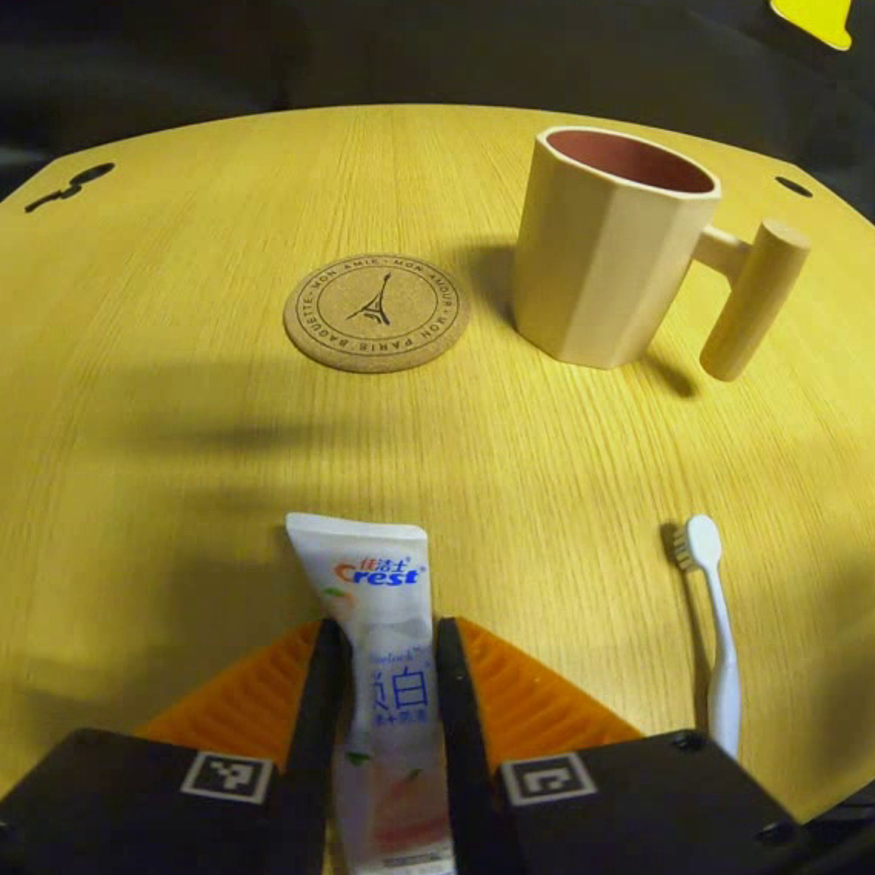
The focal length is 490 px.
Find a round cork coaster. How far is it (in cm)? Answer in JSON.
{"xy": [375, 309], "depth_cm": 23.5}
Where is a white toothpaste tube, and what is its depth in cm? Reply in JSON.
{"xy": [363, 560], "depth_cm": 13.3}
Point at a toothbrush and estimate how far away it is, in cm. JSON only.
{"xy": [697, 540], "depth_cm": 14.7}
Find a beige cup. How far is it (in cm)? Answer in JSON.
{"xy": [615, 232], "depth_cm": 15.2}
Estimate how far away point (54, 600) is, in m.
0.149
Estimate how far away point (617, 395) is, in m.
0.203
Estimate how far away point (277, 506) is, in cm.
17.6
